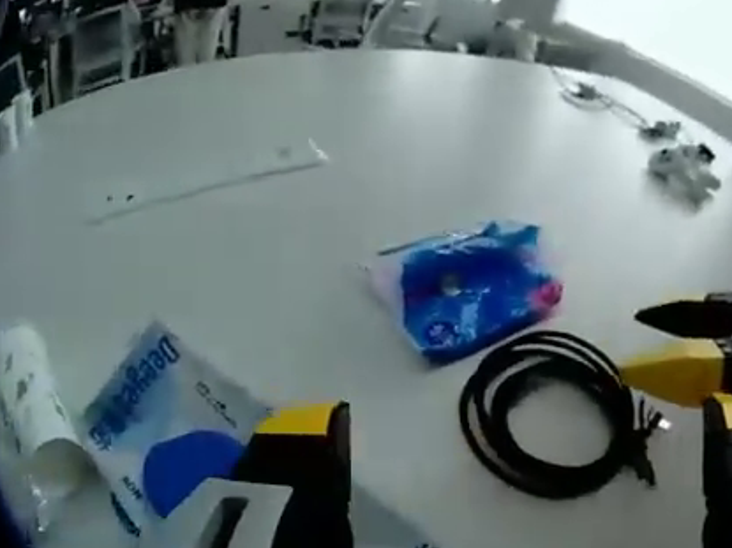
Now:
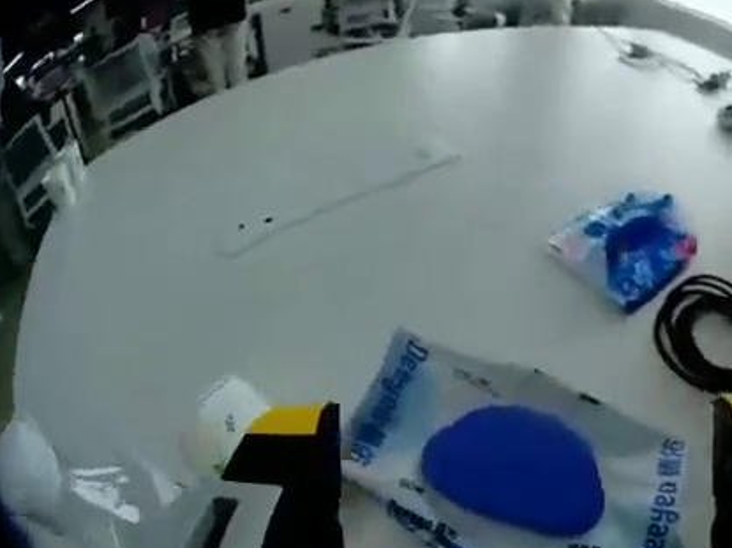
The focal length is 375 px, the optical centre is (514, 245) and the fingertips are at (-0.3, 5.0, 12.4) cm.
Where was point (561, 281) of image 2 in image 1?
[367, 313]
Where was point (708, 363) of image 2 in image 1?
[525, 453]
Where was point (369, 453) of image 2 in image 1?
[108, 439]
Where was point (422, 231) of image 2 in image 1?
[248, 232]
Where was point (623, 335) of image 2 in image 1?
[421, 394]
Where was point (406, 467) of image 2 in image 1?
[132, 467]
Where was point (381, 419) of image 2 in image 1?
[123, 409]
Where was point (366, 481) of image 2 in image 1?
[102, 467]
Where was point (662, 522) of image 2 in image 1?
out of view
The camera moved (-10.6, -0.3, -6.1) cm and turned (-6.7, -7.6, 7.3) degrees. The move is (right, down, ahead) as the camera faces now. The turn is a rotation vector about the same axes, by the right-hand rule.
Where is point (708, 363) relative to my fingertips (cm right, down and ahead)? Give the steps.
Same point in image 1: (525, 453)
Lens distortion: too large to triangulate
Depth by eye ~ 25.1 cm
Right of the camera ~ 14.9 cm
Down from the camera ~ 9.1 cm
Offset = (right, down, depth) - fingertips = (14.9, 9.1, 25.1) - (-0.3, 5.0, 12.4) = (15.2, 4.1, 12.7) cm
Between the fingers? no
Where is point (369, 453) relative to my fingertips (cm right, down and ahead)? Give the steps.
Same point in image 1: (108, 439)
Lens distortion: too large to triangulate
Depth by eye ~ 18.4 cm
Right of the camera ~ -8.5 cm
Down from the camera ~ 12.2 cm
Offset = (right, down, depth) - fingertips = (-8.5, 12.2, 18.4) - (-0.3, 5.0, 12.4) = (-8.2, 7.2, 6.0) cm
Between the fingers? no
